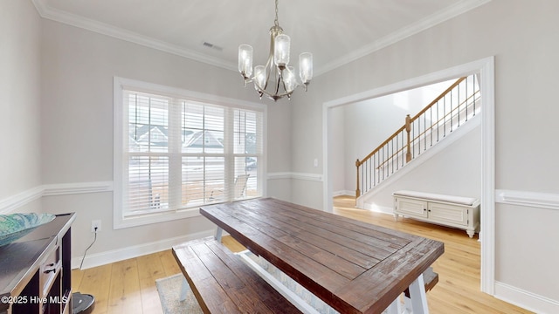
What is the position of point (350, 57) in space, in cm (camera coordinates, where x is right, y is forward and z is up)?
(98, 298, 138)

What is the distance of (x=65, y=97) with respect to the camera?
7.23 ft

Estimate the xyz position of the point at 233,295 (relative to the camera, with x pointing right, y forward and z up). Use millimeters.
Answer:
(-254, 1196, -768)

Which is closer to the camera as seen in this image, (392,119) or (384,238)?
(384,238)

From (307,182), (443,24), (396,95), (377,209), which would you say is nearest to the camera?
(443,24)

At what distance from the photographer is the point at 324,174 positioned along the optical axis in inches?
133

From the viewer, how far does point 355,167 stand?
652 centimetres

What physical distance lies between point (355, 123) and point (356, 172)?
159 centimetres

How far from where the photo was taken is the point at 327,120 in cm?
336

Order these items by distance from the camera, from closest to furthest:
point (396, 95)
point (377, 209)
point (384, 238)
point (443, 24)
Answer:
point (384, 238) → point (443, 24) → point (377, 209) → point (396, 95)

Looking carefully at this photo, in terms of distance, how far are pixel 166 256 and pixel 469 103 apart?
18.7 ft

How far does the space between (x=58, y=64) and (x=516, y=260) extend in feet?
15.0

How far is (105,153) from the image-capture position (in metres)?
2.40

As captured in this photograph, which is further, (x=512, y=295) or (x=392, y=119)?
(x=392, y=119)

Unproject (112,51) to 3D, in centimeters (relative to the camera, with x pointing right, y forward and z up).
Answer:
(-190, 245, 120)

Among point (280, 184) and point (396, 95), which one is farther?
point (396, 95)

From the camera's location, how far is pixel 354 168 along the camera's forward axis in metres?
6.68

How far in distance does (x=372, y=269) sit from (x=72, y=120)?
2.99 metres

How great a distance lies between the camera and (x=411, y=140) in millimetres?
5047

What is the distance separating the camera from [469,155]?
371 cm

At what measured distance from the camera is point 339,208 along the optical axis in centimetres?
508

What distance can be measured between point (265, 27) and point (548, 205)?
295 centimetres

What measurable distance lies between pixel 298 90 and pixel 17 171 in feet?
11.4
